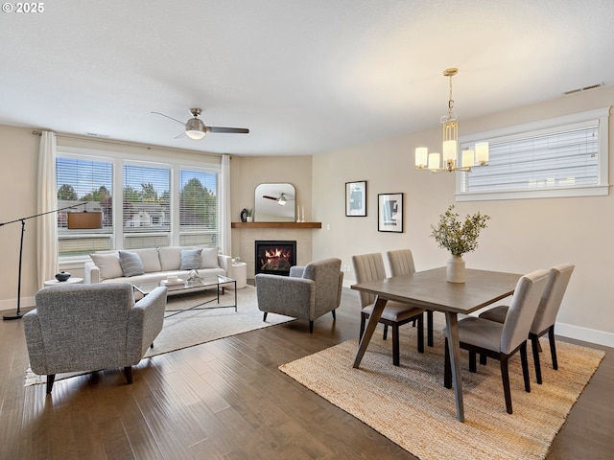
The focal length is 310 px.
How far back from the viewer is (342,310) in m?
4.52

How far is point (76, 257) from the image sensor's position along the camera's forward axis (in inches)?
204

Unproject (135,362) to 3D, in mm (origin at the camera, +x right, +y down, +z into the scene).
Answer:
(-1384, 1074, 2494)

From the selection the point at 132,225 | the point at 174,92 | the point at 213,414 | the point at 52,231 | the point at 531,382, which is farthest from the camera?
the point at 132,225

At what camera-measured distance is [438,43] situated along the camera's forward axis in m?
2.41

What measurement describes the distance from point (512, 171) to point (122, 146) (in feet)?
20.3

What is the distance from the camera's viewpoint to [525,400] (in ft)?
7.51

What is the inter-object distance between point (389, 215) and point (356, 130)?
1.53 meters

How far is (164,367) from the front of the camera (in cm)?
281

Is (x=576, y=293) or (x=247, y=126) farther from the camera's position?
(x=247, y=126)

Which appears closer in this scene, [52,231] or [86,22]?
[86,22]

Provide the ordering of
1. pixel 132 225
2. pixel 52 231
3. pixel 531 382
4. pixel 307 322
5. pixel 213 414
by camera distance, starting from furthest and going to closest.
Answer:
1. pixel 132 225
2. pixel 52 231
3. pixel 307 322
4. pixel 531 382
5. pixel 213 414

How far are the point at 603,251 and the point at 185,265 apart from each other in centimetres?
580

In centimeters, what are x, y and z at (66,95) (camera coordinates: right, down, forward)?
(-268, -151, 345)

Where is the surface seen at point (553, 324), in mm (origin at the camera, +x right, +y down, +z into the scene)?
(2184, 839, 2740)

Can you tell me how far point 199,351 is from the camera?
10.3 ft

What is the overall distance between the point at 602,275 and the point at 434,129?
8.98ft

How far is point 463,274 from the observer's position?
114 inches

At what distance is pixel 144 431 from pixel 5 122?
495 cm

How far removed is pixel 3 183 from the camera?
456cm

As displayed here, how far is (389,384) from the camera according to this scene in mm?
2506

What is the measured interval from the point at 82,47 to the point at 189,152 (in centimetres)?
386

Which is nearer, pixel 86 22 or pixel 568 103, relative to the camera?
pixel 86 22
